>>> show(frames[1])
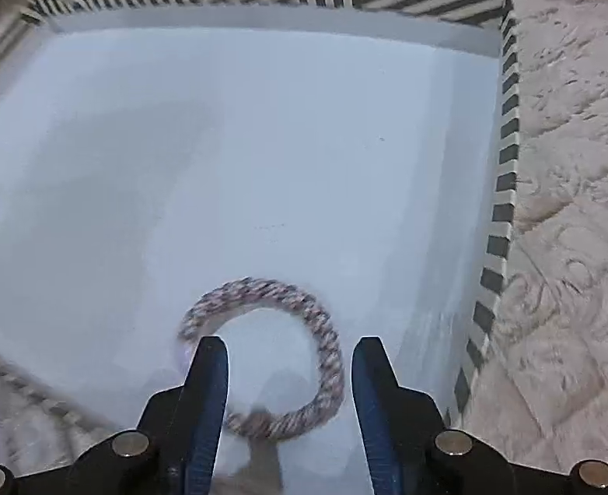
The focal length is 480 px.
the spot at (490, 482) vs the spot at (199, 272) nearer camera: The spot at (490, 482)
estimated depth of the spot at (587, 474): 68 mm
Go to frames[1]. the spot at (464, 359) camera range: 136 mm
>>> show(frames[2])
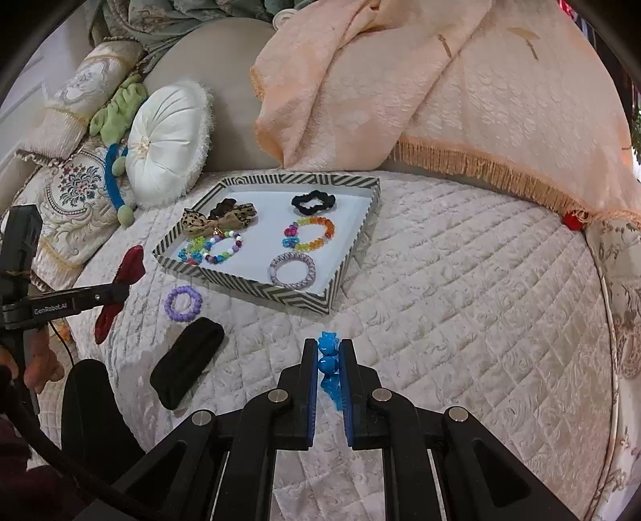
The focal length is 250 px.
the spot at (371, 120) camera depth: 351 mm
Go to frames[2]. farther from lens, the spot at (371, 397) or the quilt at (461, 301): The quilt at (461, 301)
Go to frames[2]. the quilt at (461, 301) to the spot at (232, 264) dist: 299 mm
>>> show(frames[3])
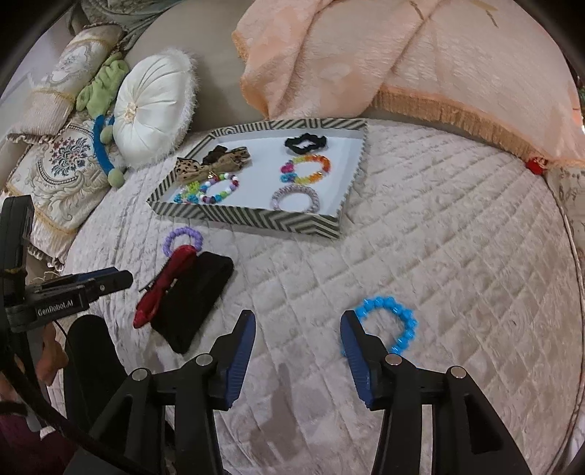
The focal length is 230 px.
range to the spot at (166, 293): 202 mm
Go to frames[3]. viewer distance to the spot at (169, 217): 337 mm
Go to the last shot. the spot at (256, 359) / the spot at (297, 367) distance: 37 mm
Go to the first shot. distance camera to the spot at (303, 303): 172 mm
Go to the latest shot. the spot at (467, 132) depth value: 293 mm
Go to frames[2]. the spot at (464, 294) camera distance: 240 mm
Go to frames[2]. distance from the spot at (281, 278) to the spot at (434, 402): 219 mm
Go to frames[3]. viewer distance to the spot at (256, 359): 179 mm
